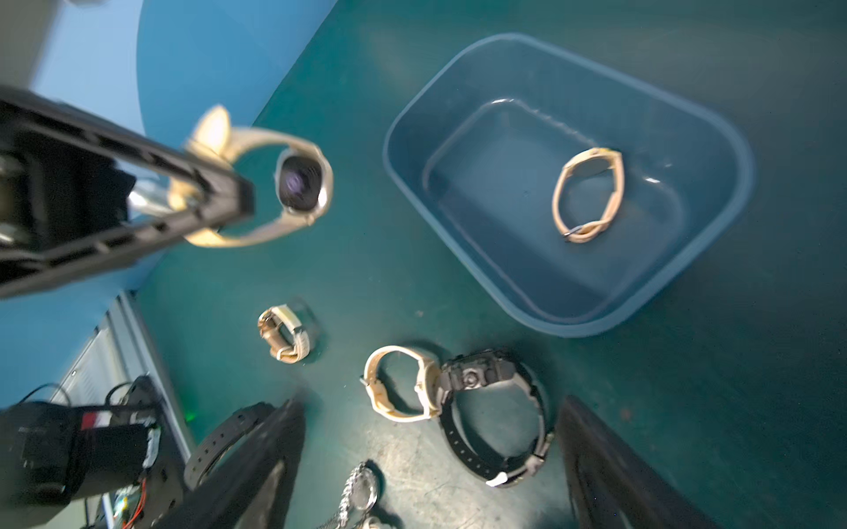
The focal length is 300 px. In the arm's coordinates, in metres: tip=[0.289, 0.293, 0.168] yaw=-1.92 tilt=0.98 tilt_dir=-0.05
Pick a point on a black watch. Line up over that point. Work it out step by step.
Black watch: at (481, 381)
Where the gripper would land: (512, 418)
Error right in the picture: about -0.010 m
Error up in the picture: about 0.021 m
Picture right, in the arm's axes = (cos(yaw), sin(yaw)) = (cos(-1.92), sin(-1.92)) = (-0.342, -0.940)
Picture up, in the arm's axes = (-sin(yaw), cos(yaw)) = (0.940, -0.342)
Move = error right * picture right + error up * picture up = -0.010 * (-0.342, -0.940) + 0.021 * (0.940, -0.342) = (0.023, 0.002) m
Goal = tip + move = (0.289, 0.293) + (0.023, 0.002) = (0.312, 0.295) m
Distance to move = sqrt(0.023^2 + 0.002^2) = 0.023 m
Lined up already (within 0.02 m)? 0.023 >= 0.02, so no
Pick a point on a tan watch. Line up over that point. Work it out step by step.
Tan watch: at (592, 197)
Where the gripper would land: (512, 418)
Error right in the picture: about 0.086 m
Error up in the picture: about 0.156 m
Picture right, in the arm's axes = (cos(yaw), sin(yaw)) = (cos(-1.92), sin(-1.92)) = (-0.342, -0.940)
Picture up, in the arm's axes = (-sin(yaw), cos(yaw)) = (0.940, -0.342)
Move = error right * picture right + error up * picture up = 0.086 * (-0.342, -0.940) + 0.156 * (0.940, -0.342) = (0.117, -0.134) m
Goal = tip + move = (0.289, 0.293) + (0.117, -0.134) = (0.406, 0.159) m
Distance to move = sqrt(0.117^2 + (-0.134)^2) = 0.178 m
Lined up already (within 0.02 m)? 0.178 >= 0.02, so no
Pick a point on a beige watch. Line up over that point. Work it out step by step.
Beige watch: at (299, 186)
Where the gripper would land: (512, 418)
Error right in the picture: about -0.059 m
Error up in the picture: about 0.091 m
Picture right, in the arm's axes = (cos(yaw), sin(yaw)) = (cos(-1.92), sin(-1.92)) = (-0.342, -0.940)
Picture up, in the arm's axes = (-sin(yaw), cos(yaw)) = (0.940, -0.342)
Move = error right * picture right + error up * picture up = -0.059 * (-0.342, -0.940) + 0.091 * (0.940, -0.342) = (0.106, 0.024) m
Goal = tip + move = (0.289, 0.293) + (0.106, 0.024) = (0.395, 0.317) m
Distance to move = sqrt(0.106^2 + 0.024^2) = 0.109 m
Lined up already (within 0.02 m)? 0.109 >= 0.02, so no
